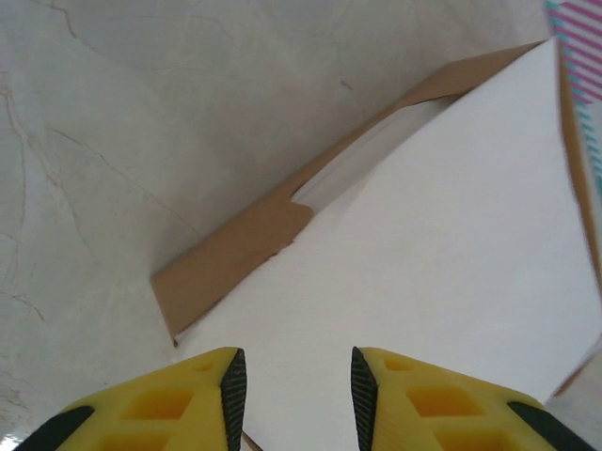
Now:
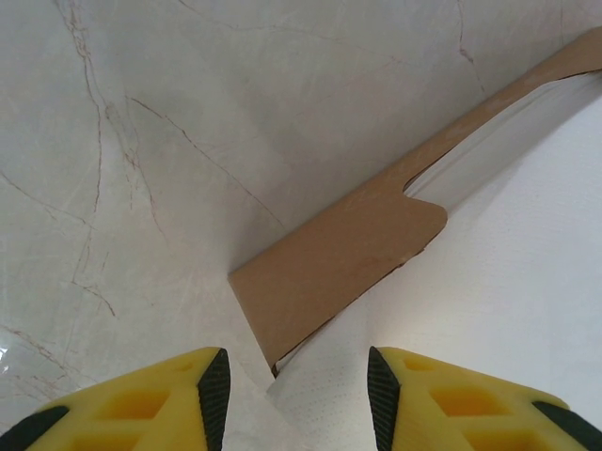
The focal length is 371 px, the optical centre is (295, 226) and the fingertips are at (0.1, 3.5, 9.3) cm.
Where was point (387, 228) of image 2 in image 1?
[272, 227]
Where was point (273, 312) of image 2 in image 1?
[179, 300]
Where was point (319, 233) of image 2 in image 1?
[224, 236]
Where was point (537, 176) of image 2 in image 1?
[388, 179]
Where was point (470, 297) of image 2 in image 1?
[342, 277]
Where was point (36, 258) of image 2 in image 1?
out of view
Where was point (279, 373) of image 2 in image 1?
[180, 344]
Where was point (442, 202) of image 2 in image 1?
[314, 204]
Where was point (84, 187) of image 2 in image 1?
[10, 206]
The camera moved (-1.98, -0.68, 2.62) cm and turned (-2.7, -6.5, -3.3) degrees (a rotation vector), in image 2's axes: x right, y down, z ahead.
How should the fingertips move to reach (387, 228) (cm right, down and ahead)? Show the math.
In image 1: (272, 227)
Lens distortion: small
Corrected for the turn = (272, 227) rotated by (2.7, 6.5, 3.3) degrees = (315, 209)
Disparity in x = 315 − 387 = -72 px
Pixels from centre = 315 − 295 = 20 px
Depth = (focal length × move right − pixels from centre × move ahead) ÷ disparity = (371 × (-1.98) − 20 × 2.62) ÷ (-72) = (-734.58 − 52.4) ÷ (-72) = -786.98 ÷ (-72) = 10.9 cm
Right of the camera = (x − centre x) × depth ÷ focal length = (387 − 295) × 10.9 ÷ 371 = 2.7 cm
Down from the camera = (y − centre y) × depth ÷ focal length = (228 − 226) × 10.9 ÷ 371 = 0.1 cm
From the fingertips = (right, down, depth) − fingertips = (2.7, 0.1, 10.9) − (0.1, 3.5, 9.3) = (2.6, -3.4, 1.6) cm
Would the fingertips close on that exact spot? no
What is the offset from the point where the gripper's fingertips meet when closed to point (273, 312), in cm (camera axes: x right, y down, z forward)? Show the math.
In image 1: (179, 300)
Lens distortion: small
Corrected for the turn = (179, 300) rotated by (2.7, 6.5, 3.3) degrees = (221, 275)
Disparity in x = 221 − 273 = -52 px
Pixels from centre = 221 − 295 = -74 px
Depth = (focal length × move right − pixels from centre × move ahead) ÷ disparity = (371 × (-1.98) − (-74) × 2.62) ÷ (-52) = (-734.58 − (-193.88)) ÷ (-52) = -540.7 ÷ (-52) = 10.4 cm
Right of the camera = (x − centre x) × depth ÷ focal length = (273 − 295) × 10.4 ÷ 371 = -0.6 cm
Down from the camera = (y − centre y) × depth ÷ focal length = (312 − 226) × 10.4 ÷ 371 = 2.4 cm
From the fingertips = (right, down, depth) − fingertips = (-0.6, 2.4, 10.4) − (0.1, 3.5, 9.3) = (-0.7, -1.1, 1.1) cm
Would the fingertips close on that exact spot? maybe
